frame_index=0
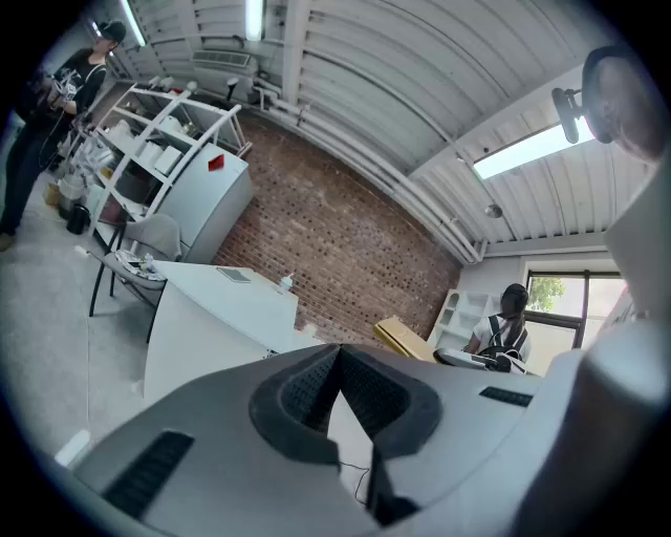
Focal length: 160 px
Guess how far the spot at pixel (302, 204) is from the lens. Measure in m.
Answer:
Around 1.90 metres
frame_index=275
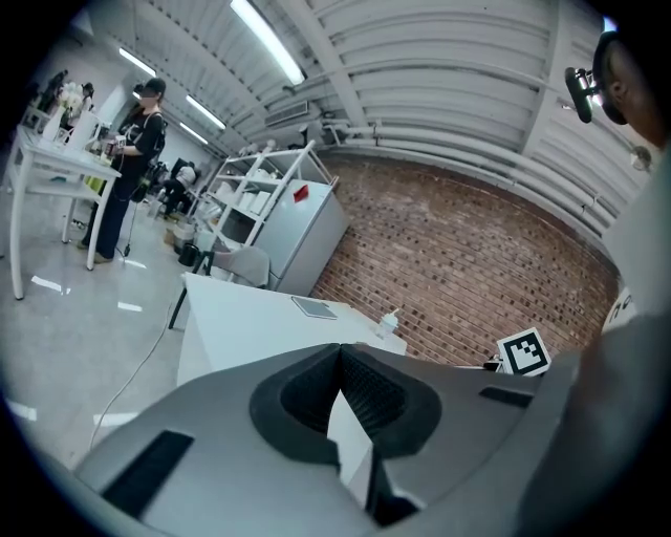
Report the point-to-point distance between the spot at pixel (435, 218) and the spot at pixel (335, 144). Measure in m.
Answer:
Around 1.77 metres
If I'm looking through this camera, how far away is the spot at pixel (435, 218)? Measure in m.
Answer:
Around 1.43 metres
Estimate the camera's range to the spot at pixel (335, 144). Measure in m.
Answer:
Around 2.02 metres
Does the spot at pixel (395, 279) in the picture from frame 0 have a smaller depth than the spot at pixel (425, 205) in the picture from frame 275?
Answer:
No
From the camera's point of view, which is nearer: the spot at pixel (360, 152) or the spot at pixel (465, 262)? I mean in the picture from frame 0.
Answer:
The spot at pixel (360, 152)
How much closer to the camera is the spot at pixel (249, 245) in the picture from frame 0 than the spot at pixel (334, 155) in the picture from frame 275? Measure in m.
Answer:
0.53 metres
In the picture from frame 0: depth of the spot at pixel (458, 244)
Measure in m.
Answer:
Around 2.28 metres
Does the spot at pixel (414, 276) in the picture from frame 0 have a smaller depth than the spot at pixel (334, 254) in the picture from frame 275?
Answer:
No
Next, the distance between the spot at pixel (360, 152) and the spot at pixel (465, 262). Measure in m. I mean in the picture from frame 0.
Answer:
Around 2.75 metres
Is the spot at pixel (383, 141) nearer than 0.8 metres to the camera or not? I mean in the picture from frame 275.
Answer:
No
